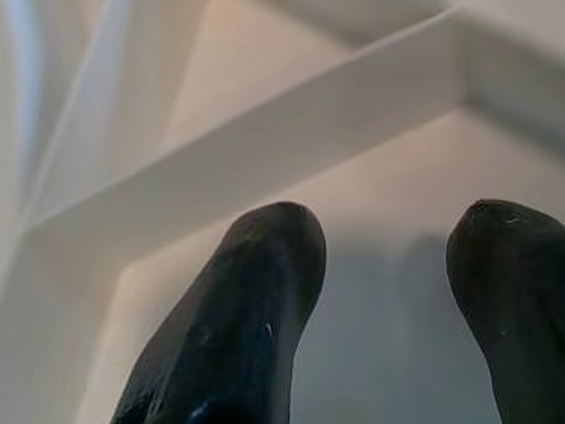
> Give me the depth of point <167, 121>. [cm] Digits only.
14.5
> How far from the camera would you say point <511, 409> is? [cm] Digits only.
8.0
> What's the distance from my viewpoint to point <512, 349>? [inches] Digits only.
3.0
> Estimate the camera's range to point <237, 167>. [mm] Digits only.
131
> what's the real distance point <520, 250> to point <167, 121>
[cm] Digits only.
9.3
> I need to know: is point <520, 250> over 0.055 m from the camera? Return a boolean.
True
